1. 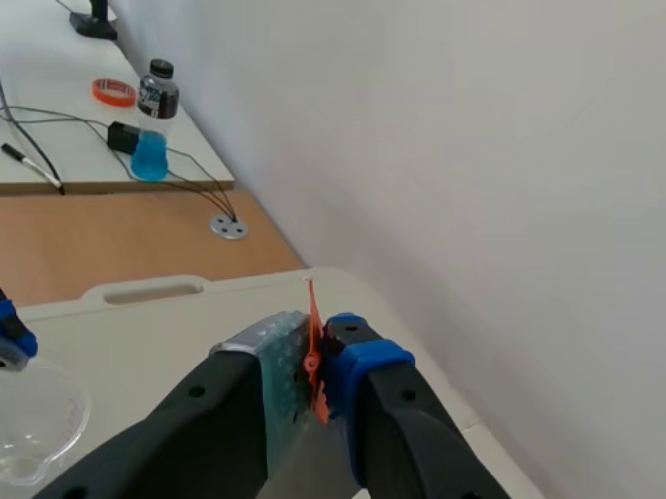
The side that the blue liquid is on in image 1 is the left.
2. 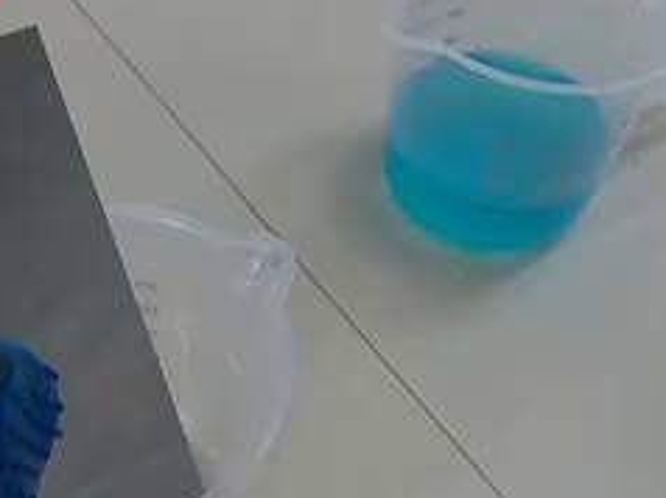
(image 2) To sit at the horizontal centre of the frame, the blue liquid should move left.
